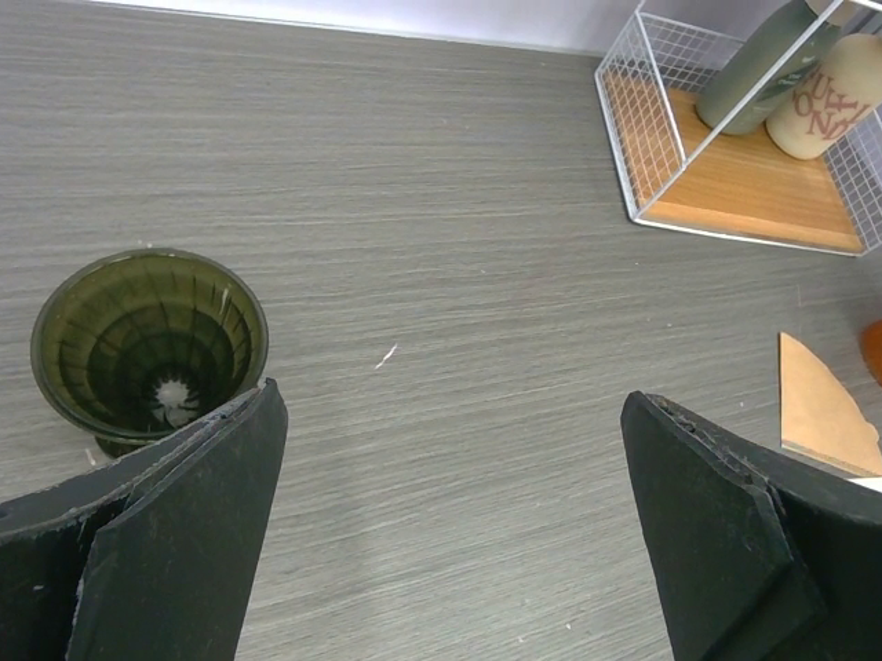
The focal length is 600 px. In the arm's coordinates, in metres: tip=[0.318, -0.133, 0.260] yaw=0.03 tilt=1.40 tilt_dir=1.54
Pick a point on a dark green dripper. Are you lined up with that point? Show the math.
Dark green dripper: at (150, 324)
Where the gripper would land if lowered straight down: (330, 556)
Offset right in the picture ≈ -0.120 m
Offset up in the picture ≈ 0.113 m
Picture right, in the arm's axes = (cos(yaw), sin(yaw)) = (cos(0.03), sin(0.03)) = (1.000, 0.030)
Picture up, in the arm's axes = (-sin(yaw), cos(yaw)) = (-0.030, 1.000)
Move = offset right × picture right + offset up × picture up = -0.120 × (1.000, 0.030) + 0.113 × (-0.030, 1.000) = (-0.123, 0.109) m
New position = tip + move = (0.318, -0.133) + (-0.123, 0.109) = (0.195, -0.024) m
Distance to move = √((-0.123)² + 0.109²) = 0.164 m
Lined up (within 0.02 m)? 0.164 ≥ 0.02, so no
